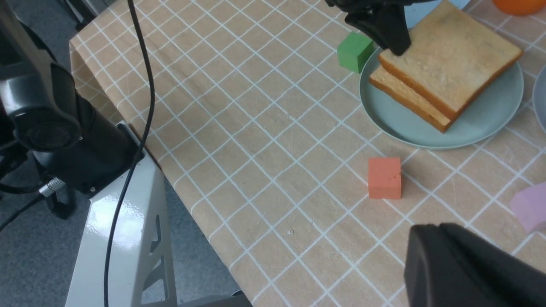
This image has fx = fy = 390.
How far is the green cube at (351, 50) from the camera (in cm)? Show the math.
Real size ~ 4.2 cm
Endpoints: (340, 43), (367, 59)
Apparent size = sqrt((367 - 340)**2 + (59 - 43)**2) = 31 px
Distance = focal length * real size / apparent size = 390 * 4.2 / 31 = 52.8 cm
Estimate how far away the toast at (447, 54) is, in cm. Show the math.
Real size ~ 11.2 cm
Endpoints: (418, 23), (482, 90)
Apparent size = sqrt((482 - 418)**2 + (90 - 23)**2) = 93 px
Distance = focal length * real size / apparent size = 390 * 11.2 / 93 = 47.0 cm
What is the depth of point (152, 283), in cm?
52.3
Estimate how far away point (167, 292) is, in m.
0.533
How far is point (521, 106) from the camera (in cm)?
45.6
